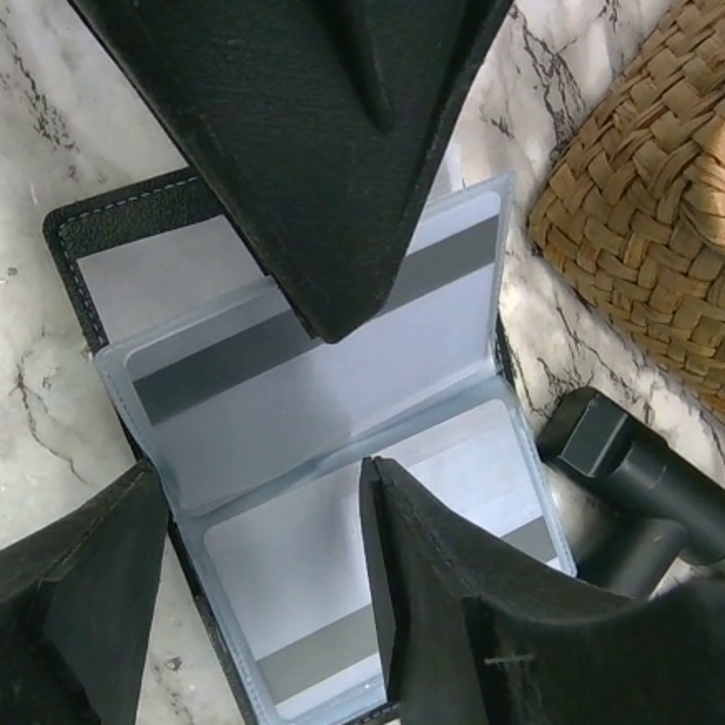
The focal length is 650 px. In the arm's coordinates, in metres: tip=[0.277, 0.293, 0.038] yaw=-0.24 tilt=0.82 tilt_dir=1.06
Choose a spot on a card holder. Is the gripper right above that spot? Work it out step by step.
Card holder: at (255, 418)
Where the gripper would land: (265, 469)
Error right in the picture ≈ -0.003 m
Error up in the picture ≈ 0.013 m
Picture right, in the arm's axes = (cos(yaw), sin(yaw)) = (cos(-0.24), sin(-0.24)) = (0.971, -0.238)
Picture up, in the arm's axes = (-sin(yaw), cos(yaw)) = (0.238, 0.971)
Move = error right × picture right + error up × picture up = -0.003 × (0.971, -0.238) + 0.013 × (0.238, 0.971) = (0.000, 0.013) m
New position = tip + move = (0.277, 0.293) + (0.000, 0.013) = (0.277, 0.306) m
Length of the move = √(0.000² + 0.013²) = 0.013 m
Lined up (within 0.02 m)? 0.013 < 0.02, so yes
